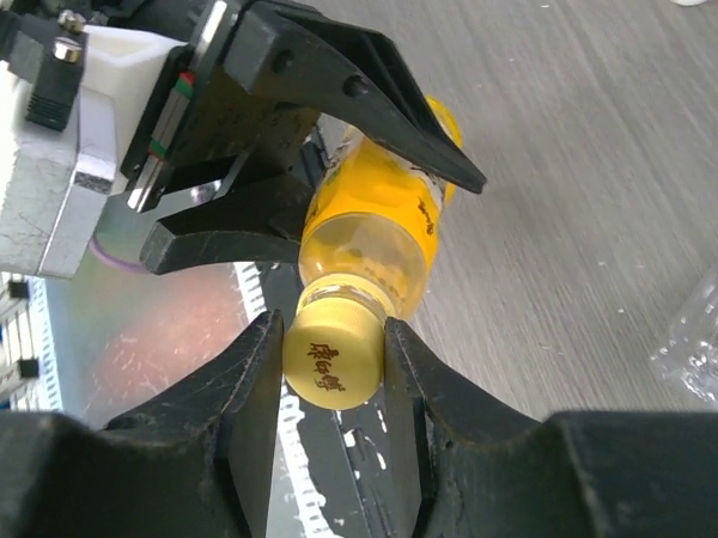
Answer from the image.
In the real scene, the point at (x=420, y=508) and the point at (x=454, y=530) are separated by 1.7 cm, point to point.
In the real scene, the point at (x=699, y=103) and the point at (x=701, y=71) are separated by 2.2 cm, point to point.
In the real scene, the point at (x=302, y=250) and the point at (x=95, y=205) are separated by 7.3 cm, point to point.
